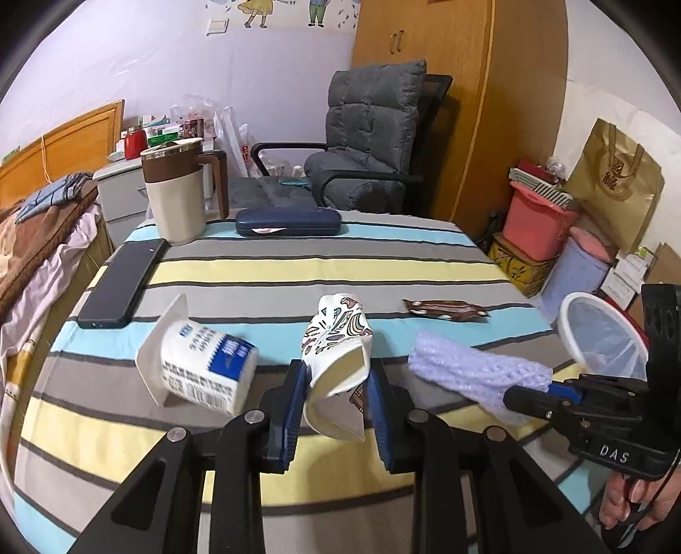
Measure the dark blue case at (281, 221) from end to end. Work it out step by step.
Physical span ≈ 14.5 cm
Opposite edges: (235, 223), (341, 220)
Span in pixels = sqrt((341 - 235)^2 + (223 - 220)^2) = 106 px
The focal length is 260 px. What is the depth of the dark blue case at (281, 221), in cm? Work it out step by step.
Distance = focal length * physical span / span in pixels = 260 * 14.5 / 106 = 35.6 cm
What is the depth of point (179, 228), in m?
0.29
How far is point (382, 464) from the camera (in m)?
0.14
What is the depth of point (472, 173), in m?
0.59
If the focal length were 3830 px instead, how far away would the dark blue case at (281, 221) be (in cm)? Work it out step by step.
Distance = focal length * physical span / span in pixels = 3830 * 14.5 / 106 = 523.9 cm
